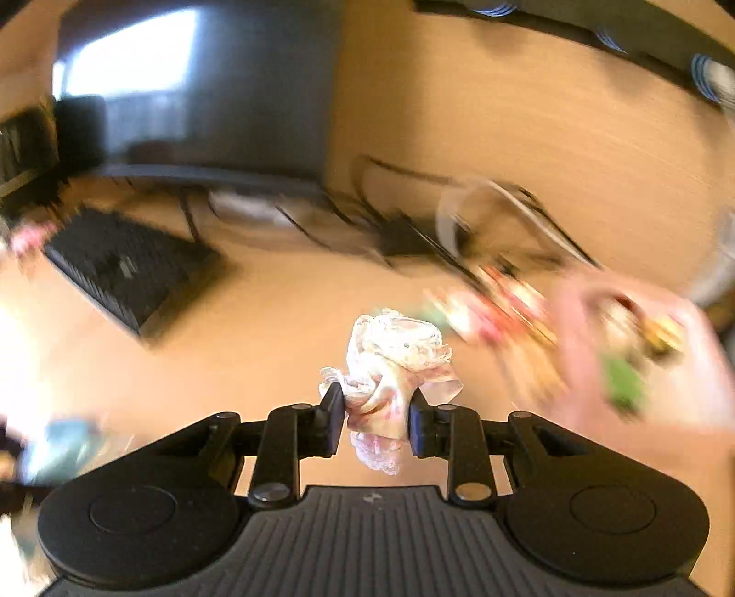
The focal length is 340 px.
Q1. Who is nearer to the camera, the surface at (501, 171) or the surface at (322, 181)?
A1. the surface at (322, 181)

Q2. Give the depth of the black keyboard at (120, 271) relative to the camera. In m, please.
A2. 0.31 m

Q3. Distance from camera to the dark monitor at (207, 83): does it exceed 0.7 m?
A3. no

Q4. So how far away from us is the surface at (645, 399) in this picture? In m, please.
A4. 0.24 m

